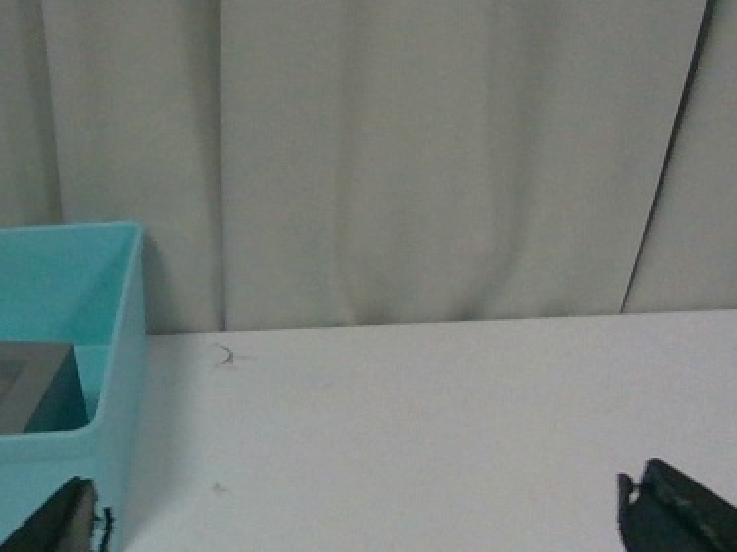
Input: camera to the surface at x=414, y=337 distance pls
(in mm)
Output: Approximately 617 mm.
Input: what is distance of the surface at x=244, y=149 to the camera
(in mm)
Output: Approximately 524 mm.
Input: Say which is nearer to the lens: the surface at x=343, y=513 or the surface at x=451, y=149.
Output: The surface at x=343, y=513.
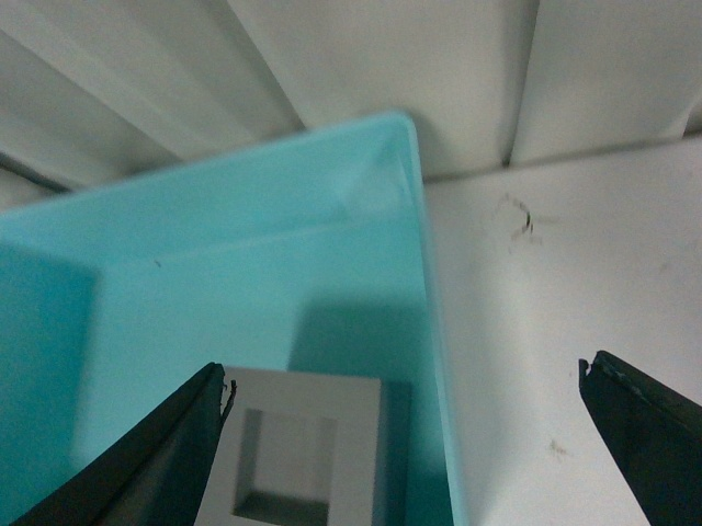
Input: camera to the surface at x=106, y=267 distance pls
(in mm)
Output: Approximately 385 mm.
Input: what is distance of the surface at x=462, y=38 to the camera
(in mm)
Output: Approximately 183 mm.
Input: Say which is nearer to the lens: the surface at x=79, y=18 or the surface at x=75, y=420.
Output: The surface at x=79, y=18.
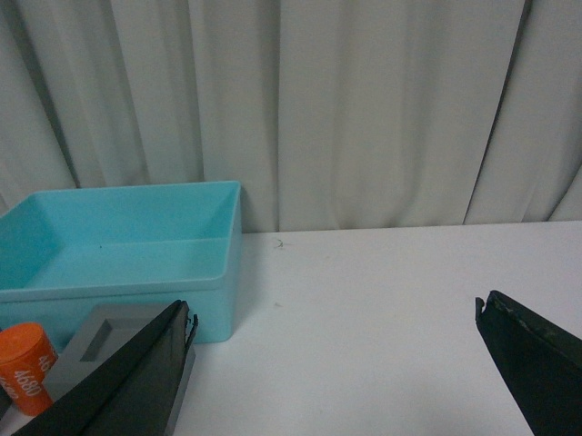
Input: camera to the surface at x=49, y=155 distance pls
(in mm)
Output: Approximately 531 mm.
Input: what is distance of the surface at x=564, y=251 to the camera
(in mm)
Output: Approximately 561 mm.
